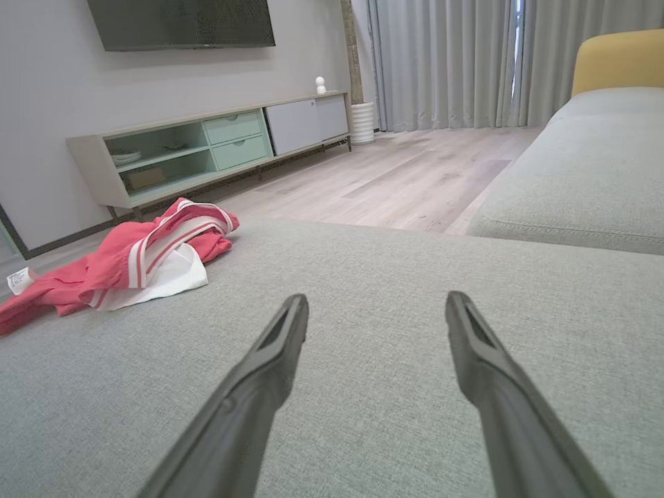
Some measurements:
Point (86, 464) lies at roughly 0.2 m from the camera.
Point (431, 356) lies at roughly 0.2 m from the camera.
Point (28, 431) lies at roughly 0.3 m from the camera.
